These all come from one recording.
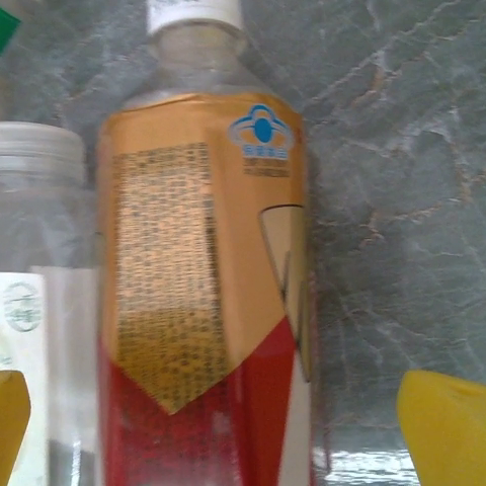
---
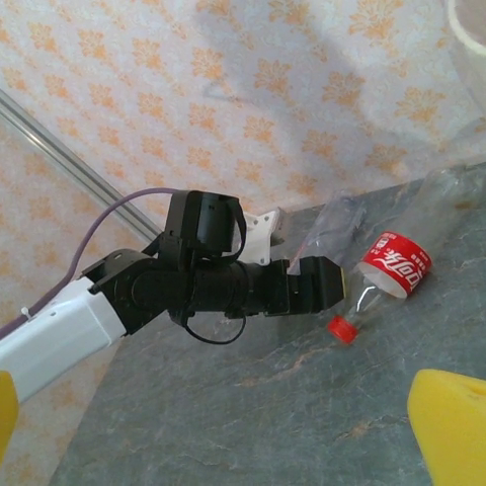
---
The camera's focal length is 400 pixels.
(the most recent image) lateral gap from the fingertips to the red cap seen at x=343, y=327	14 cm to the right
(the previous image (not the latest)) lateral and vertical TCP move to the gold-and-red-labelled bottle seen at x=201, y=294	0 cm to the left, 2 cm up
